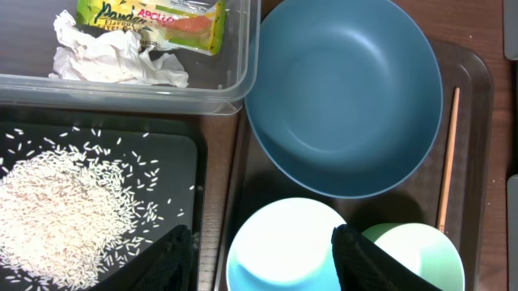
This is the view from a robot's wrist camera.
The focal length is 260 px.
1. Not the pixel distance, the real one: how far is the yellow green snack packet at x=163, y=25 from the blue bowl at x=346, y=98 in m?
Roughly 0.202 m in a straight line.
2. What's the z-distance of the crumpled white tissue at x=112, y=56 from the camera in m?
About 0.214 m from the camera.
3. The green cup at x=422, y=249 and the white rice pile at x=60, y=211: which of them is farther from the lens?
The green cup, it's more distant.
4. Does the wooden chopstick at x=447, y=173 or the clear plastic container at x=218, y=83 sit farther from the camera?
Farther: the wooden chopstick
